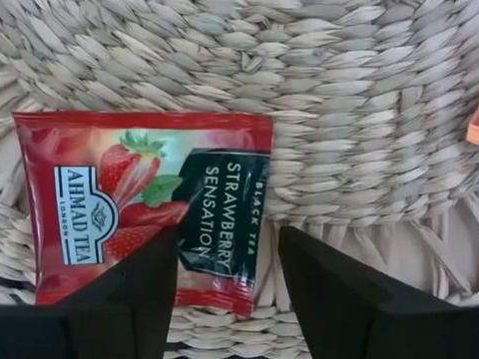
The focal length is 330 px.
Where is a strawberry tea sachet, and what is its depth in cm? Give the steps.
Pixel: (134, 174)
Opposite edges: (32, 209), (261, 214)
Size in pixels = √((261 - 32)² + (214 - 209)²) = 229 px
True size ≈ 6.8 cm
Distance from the camera = focal length · true size / size in pixels = 330 · 6.8 / 229 = 9.8 cm
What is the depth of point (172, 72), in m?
0.092
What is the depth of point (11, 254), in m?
0.105
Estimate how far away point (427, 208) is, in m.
0.098
